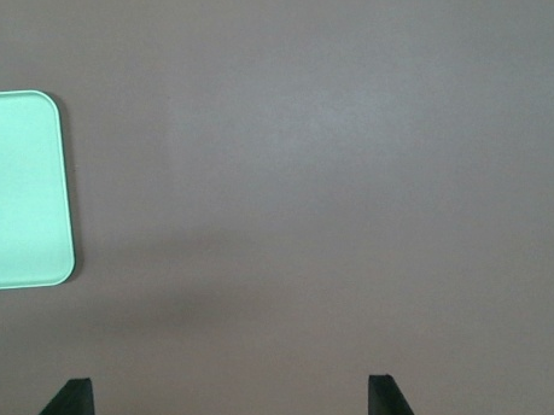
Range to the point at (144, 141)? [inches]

About 24.9 in.

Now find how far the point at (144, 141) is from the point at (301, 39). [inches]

About 10.0 in.

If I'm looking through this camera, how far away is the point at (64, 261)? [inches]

About 25.0 in.

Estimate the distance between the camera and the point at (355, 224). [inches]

About 26.0 in.

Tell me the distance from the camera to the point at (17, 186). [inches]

About 24.6 in.

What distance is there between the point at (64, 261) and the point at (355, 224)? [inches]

About 16.1 in.

